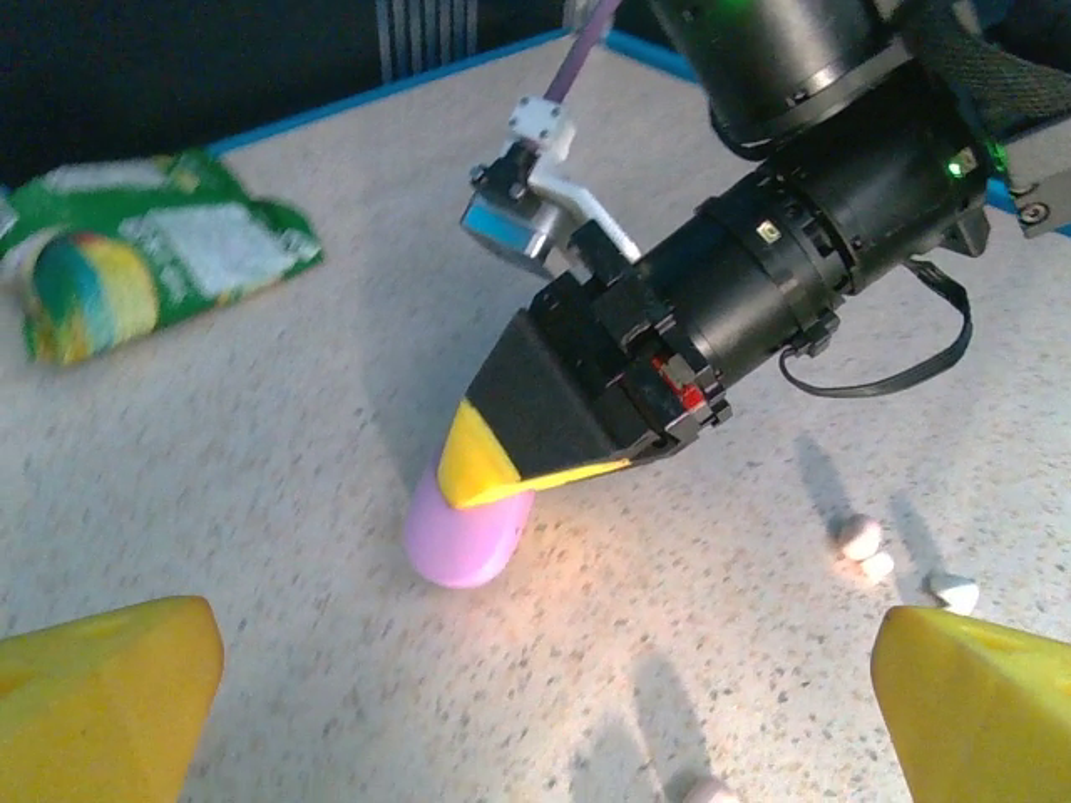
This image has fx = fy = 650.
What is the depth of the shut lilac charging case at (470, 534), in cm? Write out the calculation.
Physical size ≈ 4.3 cm
Edges: (407, 515), (516, 548)
Size in pixels = √((516 − 407)² + (548 − 515)²) = 114 px
Distance = focal length × physical size / size in pixels = 650 × 4.3 / 114 = 24.5 cm
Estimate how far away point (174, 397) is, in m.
0.308
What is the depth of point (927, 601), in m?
0.274
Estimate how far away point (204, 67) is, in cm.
45.8
